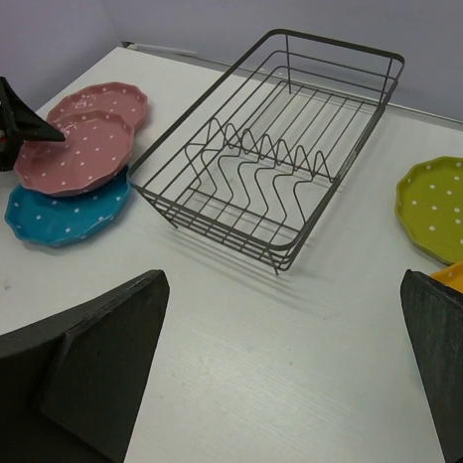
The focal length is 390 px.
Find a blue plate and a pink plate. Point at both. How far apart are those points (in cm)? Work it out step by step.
Blue plate: at (45, 220), depth ≈ 60.5 cm
Pink plate: at (70, 167), depth ≈ 63.8 cm
Gap across the image ≈ 8.9 cm
Depth gap = 63.8 - 60.5 = 3.3 cm
Total distance = √(gap across the image² + depth gap²) = √(8.9² + 3.3²) = 9.5 cm
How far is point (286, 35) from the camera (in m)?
0.697
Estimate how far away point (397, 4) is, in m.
0.588
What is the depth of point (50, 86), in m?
0.845
